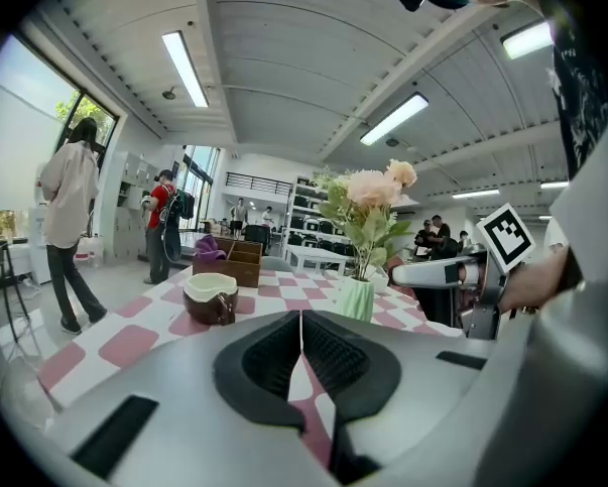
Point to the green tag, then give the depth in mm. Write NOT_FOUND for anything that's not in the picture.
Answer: NOT_FOUND
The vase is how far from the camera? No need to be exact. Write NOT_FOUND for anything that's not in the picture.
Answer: approximately 188 millimetres
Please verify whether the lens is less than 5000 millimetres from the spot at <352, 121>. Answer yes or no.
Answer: yes
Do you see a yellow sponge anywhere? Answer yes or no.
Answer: no
